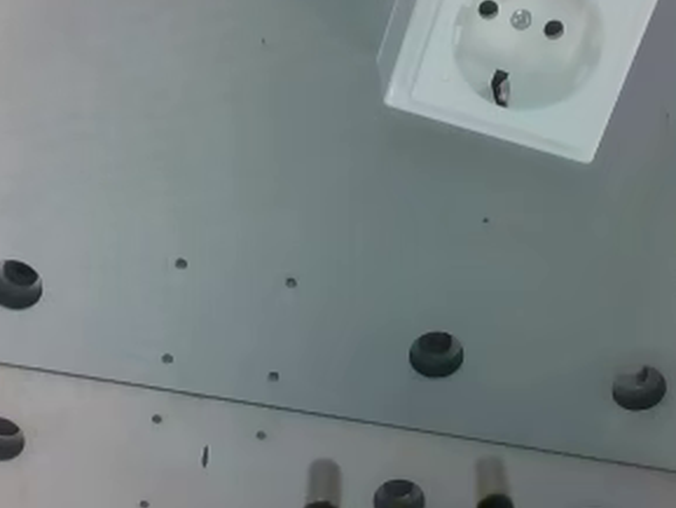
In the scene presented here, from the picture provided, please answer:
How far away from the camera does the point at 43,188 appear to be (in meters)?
0.447

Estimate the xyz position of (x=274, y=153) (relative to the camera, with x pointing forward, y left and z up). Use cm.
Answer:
(44.0, 2.0, 3.2)

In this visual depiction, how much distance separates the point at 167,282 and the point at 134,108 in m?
0.059

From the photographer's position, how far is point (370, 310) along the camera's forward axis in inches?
18.14

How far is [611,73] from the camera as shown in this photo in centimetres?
37.6

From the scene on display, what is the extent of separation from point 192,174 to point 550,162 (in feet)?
0.369

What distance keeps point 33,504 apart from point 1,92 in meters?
0.150

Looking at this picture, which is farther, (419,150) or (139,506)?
(139,506)

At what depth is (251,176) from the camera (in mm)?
443

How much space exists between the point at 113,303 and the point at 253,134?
0.076 meters

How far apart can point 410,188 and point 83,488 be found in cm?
15.9

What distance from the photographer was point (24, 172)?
445 millimetres

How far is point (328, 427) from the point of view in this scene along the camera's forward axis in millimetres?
479

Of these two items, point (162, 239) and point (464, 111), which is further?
point (162, 239)

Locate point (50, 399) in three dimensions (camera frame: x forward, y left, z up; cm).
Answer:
(47.8, 9.7, -4.9)

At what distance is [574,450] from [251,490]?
11.3 centimetres

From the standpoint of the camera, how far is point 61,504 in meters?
0.495

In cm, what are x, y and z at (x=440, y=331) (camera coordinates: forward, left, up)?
(46.3, -3.4, -2.5)

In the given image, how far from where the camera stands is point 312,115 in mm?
434

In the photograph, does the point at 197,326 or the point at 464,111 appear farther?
the point at 197,326

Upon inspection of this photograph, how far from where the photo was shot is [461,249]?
451 millimetres

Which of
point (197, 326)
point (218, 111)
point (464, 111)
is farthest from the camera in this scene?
point (197, 326)

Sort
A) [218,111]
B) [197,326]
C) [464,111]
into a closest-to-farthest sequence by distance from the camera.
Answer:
[464,111] → [218,111] → [197,326]
